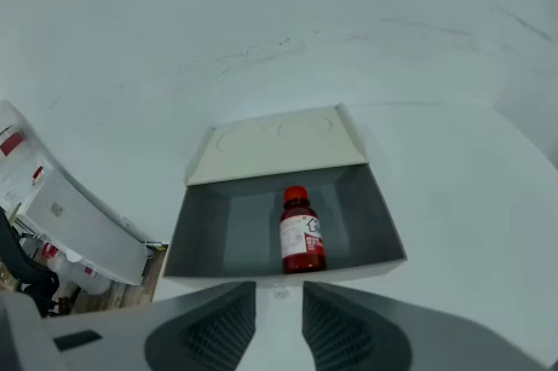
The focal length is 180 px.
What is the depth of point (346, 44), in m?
0.292
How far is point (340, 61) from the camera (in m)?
0.318
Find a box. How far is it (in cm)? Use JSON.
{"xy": [219, 231], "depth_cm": 23.5}
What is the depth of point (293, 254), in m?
0.161
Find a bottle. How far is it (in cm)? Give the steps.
Position in the image: (301, 233)
Opposite edges: (280, 231), (320, 227)
Apparent size = sqrt((320 - 280)**2 + (231 - 227)**2) = 40 px
Actual size ~ 4.0 cm
Distance = focal length * actual size / apparent size = 180 * 4.0 / 40 = 18.0 cm
